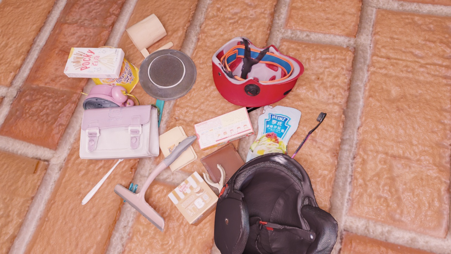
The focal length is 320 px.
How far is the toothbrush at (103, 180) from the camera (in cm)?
91.1
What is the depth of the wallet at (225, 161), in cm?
86.8
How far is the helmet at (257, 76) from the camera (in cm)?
88.5
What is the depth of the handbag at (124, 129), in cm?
88.0
